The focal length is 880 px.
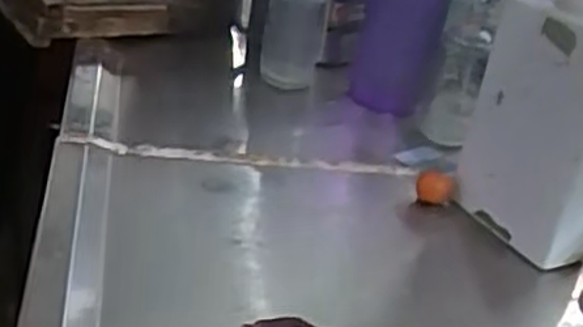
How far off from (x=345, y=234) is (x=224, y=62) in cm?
29.8

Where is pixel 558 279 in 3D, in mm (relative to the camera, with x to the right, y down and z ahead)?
(191, 83, 637)

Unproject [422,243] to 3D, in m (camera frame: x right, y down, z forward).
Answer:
(0.097, 0.059, 0.654)

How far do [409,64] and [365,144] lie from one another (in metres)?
0.095

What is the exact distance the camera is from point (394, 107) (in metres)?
0.852

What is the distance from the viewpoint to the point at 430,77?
819 millimetres

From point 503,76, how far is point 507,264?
0.445 ft

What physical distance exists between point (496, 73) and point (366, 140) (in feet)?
0.560

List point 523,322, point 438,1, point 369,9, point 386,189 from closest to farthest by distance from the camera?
point 523,322
point 386,189
point 438,1
point 369,9

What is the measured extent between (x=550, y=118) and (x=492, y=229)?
100mm

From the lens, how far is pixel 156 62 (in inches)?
34.17

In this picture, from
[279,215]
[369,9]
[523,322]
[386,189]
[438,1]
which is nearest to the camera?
[523,322]

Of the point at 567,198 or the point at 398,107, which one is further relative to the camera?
the point at 398,107

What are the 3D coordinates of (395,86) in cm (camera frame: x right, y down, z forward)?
(9.9, -7.3, 84.9)

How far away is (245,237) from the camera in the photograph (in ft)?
2.013

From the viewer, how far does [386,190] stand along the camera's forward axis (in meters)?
0.708

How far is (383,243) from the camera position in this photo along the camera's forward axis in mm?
632

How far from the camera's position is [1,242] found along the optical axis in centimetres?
147.9

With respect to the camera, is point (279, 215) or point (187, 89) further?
point (187, 89)

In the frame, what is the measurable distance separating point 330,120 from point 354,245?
8.48 inches

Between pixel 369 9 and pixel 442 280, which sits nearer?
pixel 442 280

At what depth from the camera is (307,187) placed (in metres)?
0.690

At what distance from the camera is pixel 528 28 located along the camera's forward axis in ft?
2.021
